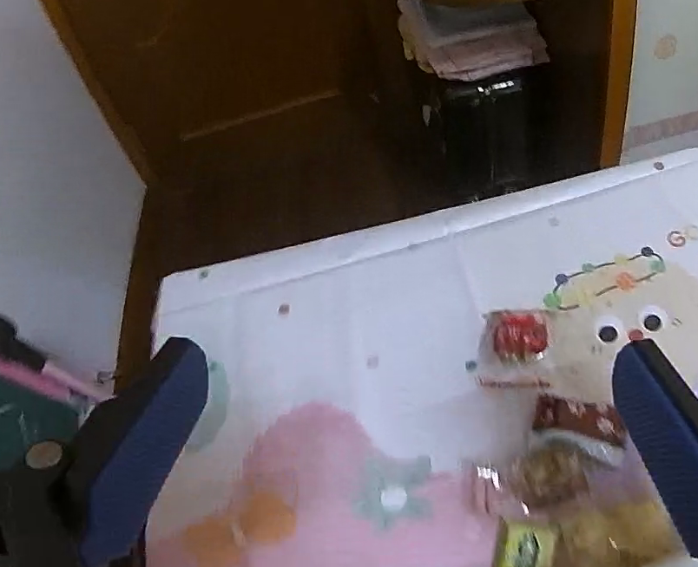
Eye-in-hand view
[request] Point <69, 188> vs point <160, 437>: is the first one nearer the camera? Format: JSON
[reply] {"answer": false}
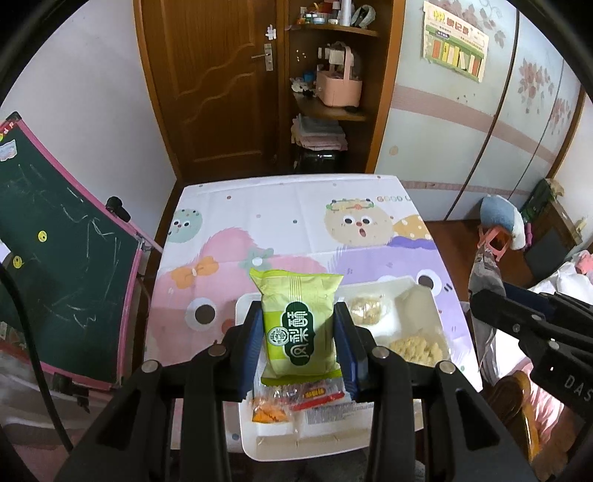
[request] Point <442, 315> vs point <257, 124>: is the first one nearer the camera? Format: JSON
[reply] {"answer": true}
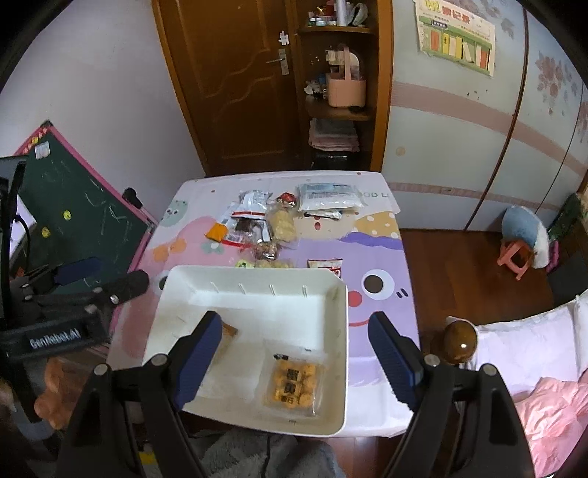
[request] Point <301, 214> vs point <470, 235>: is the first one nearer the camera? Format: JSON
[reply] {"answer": true}
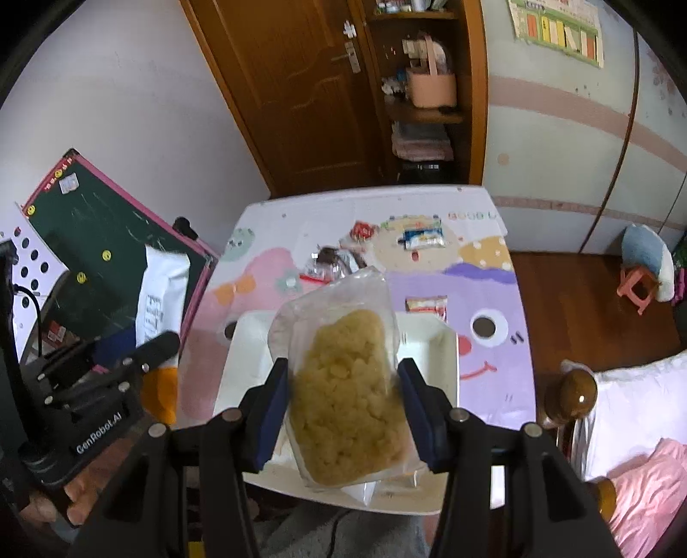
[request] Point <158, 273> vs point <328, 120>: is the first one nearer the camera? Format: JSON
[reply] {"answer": true}
